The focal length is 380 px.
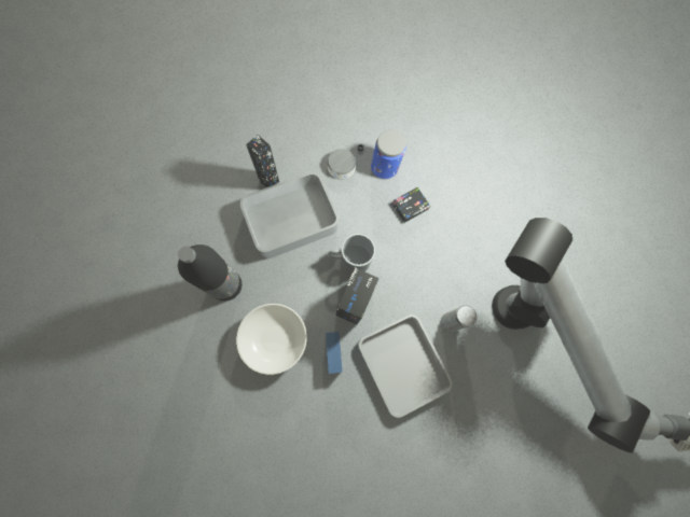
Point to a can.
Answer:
(341, 164)

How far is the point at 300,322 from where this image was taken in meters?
0.992

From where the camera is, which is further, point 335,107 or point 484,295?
point 335,107

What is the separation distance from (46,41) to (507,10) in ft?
5.079

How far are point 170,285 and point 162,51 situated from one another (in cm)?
78.4

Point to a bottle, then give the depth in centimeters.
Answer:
(208,271), 80.5 centimeters

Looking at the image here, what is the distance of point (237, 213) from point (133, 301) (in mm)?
363

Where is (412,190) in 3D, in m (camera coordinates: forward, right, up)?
(1.118, 0.196, 0.200)

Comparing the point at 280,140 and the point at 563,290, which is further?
the point at 280,140

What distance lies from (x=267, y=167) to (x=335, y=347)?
0.503m

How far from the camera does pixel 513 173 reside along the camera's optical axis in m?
1.179

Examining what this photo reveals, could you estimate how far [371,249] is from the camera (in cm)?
103.6

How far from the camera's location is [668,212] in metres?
1.167

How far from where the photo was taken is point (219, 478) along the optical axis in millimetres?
922

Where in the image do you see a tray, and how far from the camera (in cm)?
(404, 365), 100.9 cm

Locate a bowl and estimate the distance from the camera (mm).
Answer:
(271, 338), 1011 mm

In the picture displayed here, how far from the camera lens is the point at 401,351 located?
1.018 metres

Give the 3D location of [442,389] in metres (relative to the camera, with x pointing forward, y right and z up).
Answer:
(0.997, 0.254, -0.341)

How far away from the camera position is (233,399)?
0.971 metres

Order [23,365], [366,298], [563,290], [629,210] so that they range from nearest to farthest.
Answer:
[563,290] < [366,298] < [23,365] < [629,210]

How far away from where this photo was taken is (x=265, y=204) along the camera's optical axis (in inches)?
43.85
